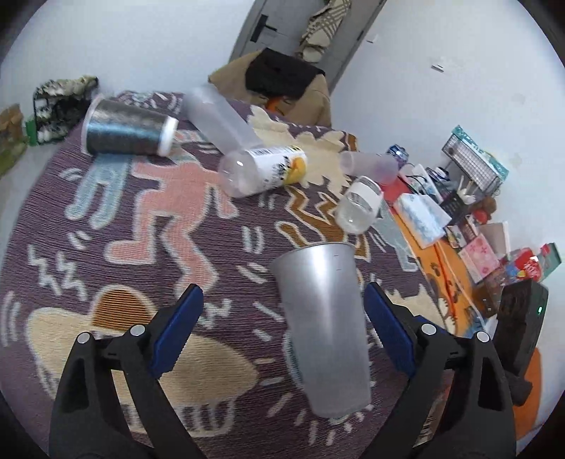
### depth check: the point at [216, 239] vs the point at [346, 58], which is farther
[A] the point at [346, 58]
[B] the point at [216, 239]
[A] the point at [346, 58]

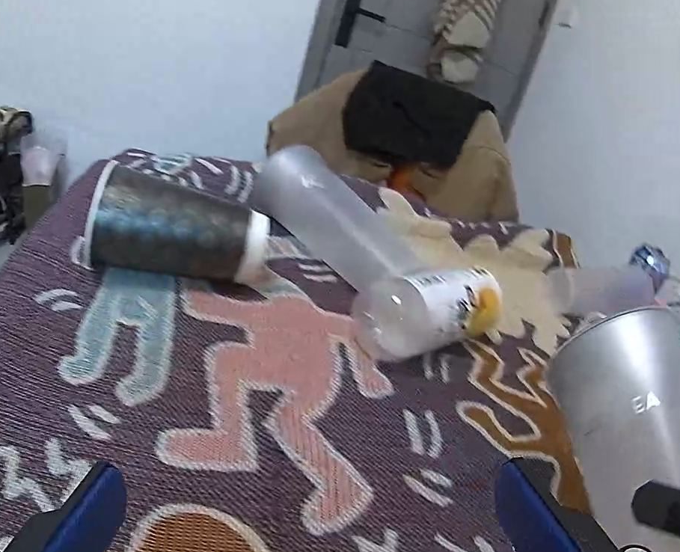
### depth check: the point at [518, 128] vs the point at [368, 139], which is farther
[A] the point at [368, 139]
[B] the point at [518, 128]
[B] the point at [518, 128]

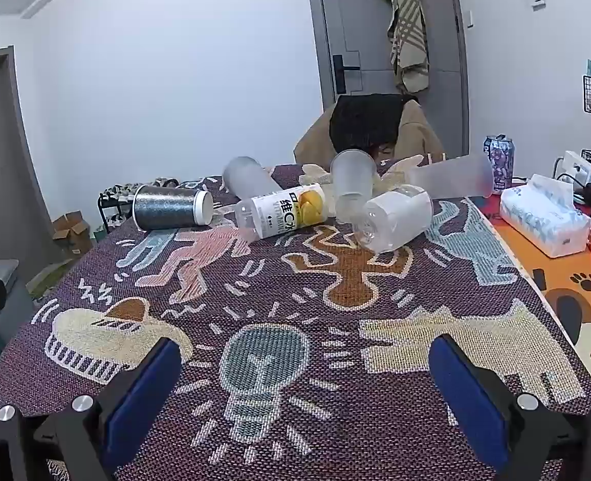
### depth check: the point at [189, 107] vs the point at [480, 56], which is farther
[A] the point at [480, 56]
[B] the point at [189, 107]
[B] the point at [189, 107]

